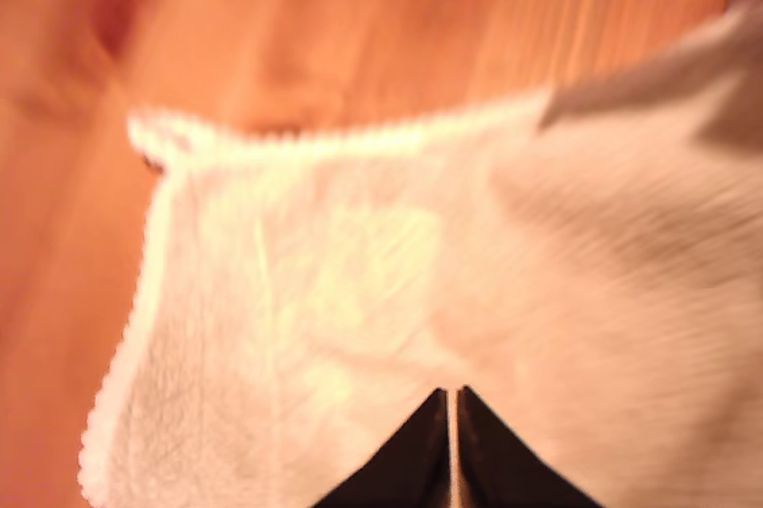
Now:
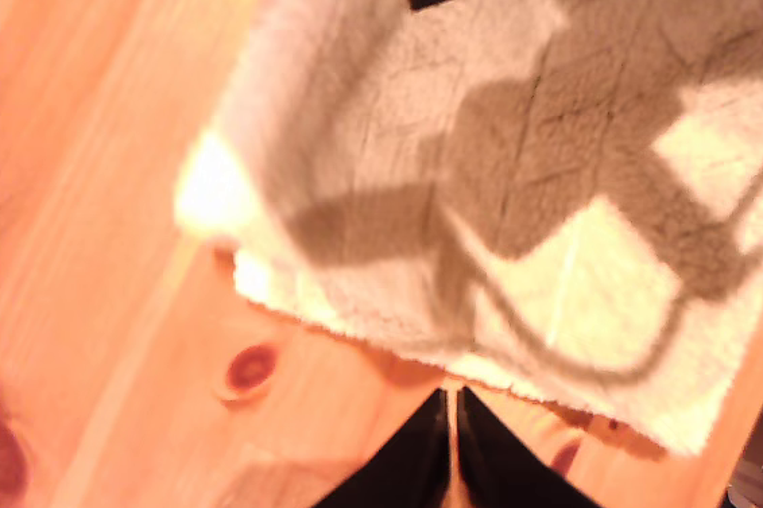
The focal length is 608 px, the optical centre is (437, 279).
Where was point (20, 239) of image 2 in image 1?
out of view
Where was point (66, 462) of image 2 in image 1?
out of view
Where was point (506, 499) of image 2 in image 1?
on the gripper
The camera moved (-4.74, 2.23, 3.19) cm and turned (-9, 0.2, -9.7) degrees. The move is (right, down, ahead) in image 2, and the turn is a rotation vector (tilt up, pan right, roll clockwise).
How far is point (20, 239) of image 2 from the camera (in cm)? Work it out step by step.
Same point in image 1: out of view, so can't triangulate
Estimated depth ≈ 19.6 cm
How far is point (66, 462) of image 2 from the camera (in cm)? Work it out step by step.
Same point in image 1: out of view, so can't triangulate
Estimated depth ≈ 19.1 cm
